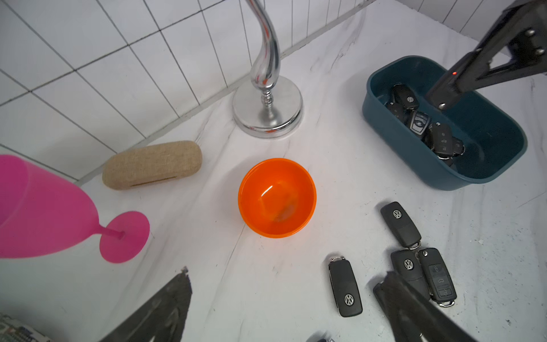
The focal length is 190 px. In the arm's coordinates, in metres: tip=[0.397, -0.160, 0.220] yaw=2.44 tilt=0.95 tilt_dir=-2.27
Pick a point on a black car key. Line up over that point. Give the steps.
Black car key: pixel (340, 272)
Spot straight below the gripper: (282, 278)
Offset right in the image ≈ 0.081 m
Offset up in the image ≈ 0.006 m
Image right, in the arm's axes = (cos(yaw), sin(yaw)) = (cos(2.44), sin(2.44)) = (-0.764, 0.645)
Image up, in the arm's axes = (-sin(yaw), cos(yaw)) = (-0.645, -0.764)
Move = offset right × image right + offset up × image up = 0.081 × (-0.764, 0.645) + 0.006 × (-0.645, -0.764) = (-0.066, 0.048) m
New position = tip + move = (0.397, -0.160) + (-0.066, 0.048) = (0.331, -0.112) m
Distance to move = √((-0.066)² + 0.048²) = 0.082 m
Lined up before moving (within 0.02 m)? 0.082 ≥ 0.02, so no
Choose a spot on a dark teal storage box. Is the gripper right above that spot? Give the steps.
Dark teal storage box: pixel (493, 137)
Spot straight below the gripper: (282, 278)
Offset right in the image ≈ 0.368 m
Offset up in the image ≈ 0.201 m
Image right, in the arm's axes = (cos(yaw), sin(yaw)) = (cos(2.44), sin(2.44)) = (-0.764, 0.645)
Image up, in the arm's axes = (-sin(yaw), cos(yaw)) = (-0.645, -0.764)
Move = offset right × image right + offset up × image up = 0.368 × (-0.764, 0.645) + 0.201 × (-0.645, -0.764) = (-0.411, 0.084) m
New position = tip + move = (0.397, -0.160) + (-0.411, 0.084) = (-0.014, -0.076) m
Distance to move = √((-0.411)² + 0.084²) = 0.419 m
Lined up (within 0.02 m)? 0.419 ≥ 0.02, so no
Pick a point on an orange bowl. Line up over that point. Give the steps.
Orange bowl: pixel (278, 196)
Spot straight below the gripper: (282, 278)
Offset right in the image ≈ -0.005 m
Offset up in the image ≈ 0.111 m
Image right, in the arm's axes = (cos(yaw), sin(yaw)) = (cos(2.44), sin(2.44)) = (-0.764, 0.645)
Image up, in the arm's axes = (-sin(yaw), cos(yaw)) = (-0.645, -0.764)
Move = offset right × image right + offset up × image up = -0.005 × (-0.764, 0.645) + 0.111 × (-0.645, -0.764) = (-0.068, -0.088) m
New position = tip + move = (0.397, -0.160) + (-0.068, -0.088) = (0.329, -0.248) m
Distance to move = √((-0.068)² + (-0.088)²) = 0.111 m
Lined up before moving (within 0.02 m)? 0.111 ≥ 0.02, so no
